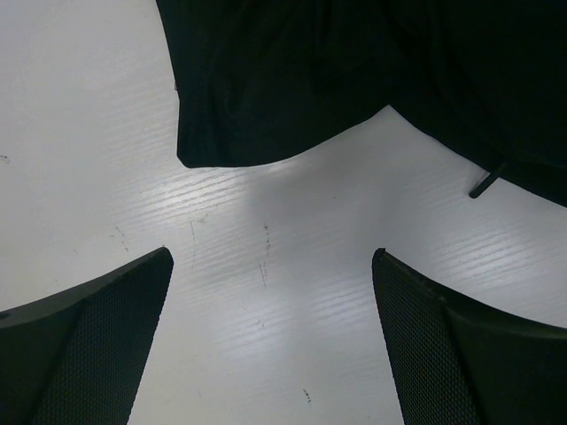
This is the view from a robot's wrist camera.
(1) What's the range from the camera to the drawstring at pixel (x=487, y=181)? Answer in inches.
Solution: Its depth is about 9.1 inches.
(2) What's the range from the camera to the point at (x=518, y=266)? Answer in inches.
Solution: Its depth is about 9.6 inches.
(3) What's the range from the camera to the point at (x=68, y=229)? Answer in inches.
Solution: Its depth is about 10.1 inches.
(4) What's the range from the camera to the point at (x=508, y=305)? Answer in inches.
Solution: Its depth is about 9.8 inches.
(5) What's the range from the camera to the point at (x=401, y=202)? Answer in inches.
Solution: Its depth is about 9.5 inches.
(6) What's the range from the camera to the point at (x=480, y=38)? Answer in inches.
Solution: Its depth is about 8.4 inches.
